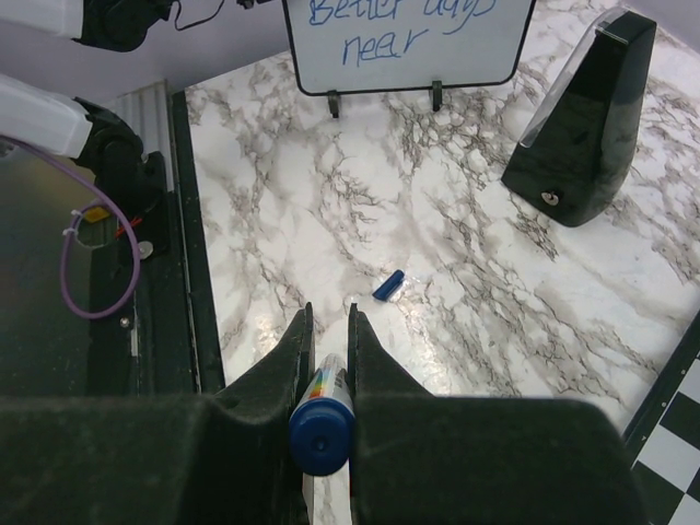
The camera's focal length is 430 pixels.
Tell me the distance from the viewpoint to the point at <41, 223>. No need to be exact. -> Somewhere near 63 centimetres.
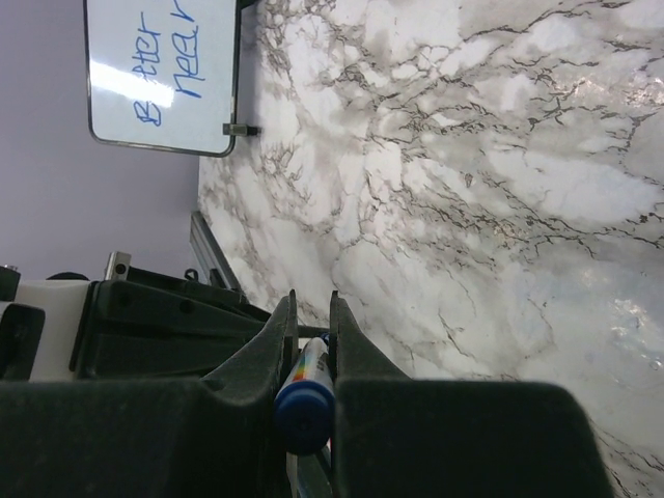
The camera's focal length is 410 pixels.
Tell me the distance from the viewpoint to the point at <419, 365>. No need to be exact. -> Somewhere near 25 centimetres.
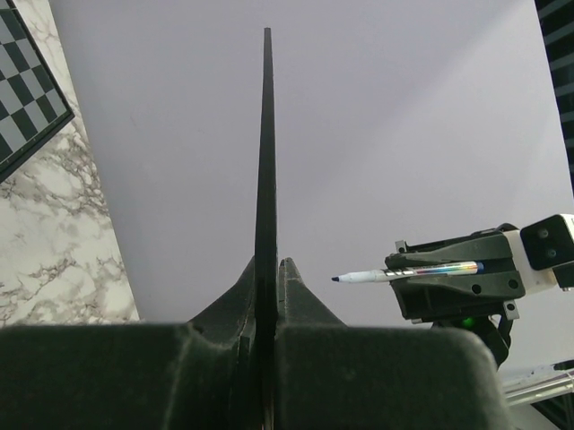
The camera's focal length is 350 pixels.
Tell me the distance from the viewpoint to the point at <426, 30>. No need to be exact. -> Somewhere near 72 centimetres.
